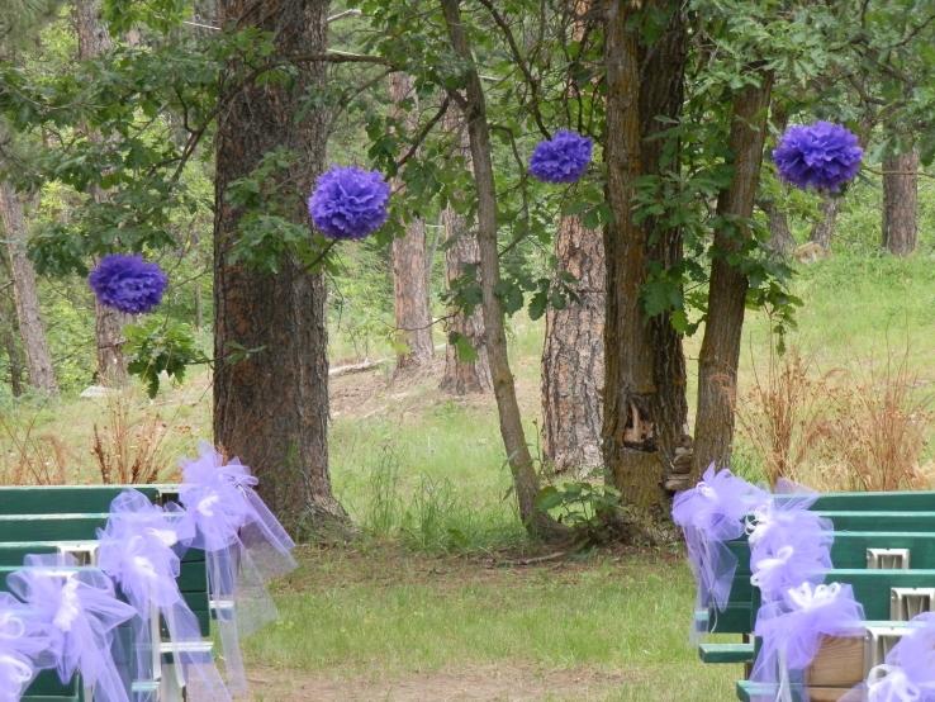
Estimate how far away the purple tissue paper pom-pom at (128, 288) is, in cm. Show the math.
Opposite edges: (88, 282), (167, 282)
Actual size ~ 36.5 cm
Size in pixels = 167 - 88 = 79 px
Focal length ~ 2830 px
Depth = focal length * actual size / size in pixels = 2830 * 36.5 / 79 = 1307.5 cm
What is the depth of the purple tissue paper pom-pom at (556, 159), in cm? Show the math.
Opposite edges: (529, 157), (592, 157)
Actual size ~ 30.9 cm
Size in pixels = 592 - 529 = 63 px
Depth = focal length * actual size / size in pixels = 2830 * 30.9 / 63 = 1388.0 cm
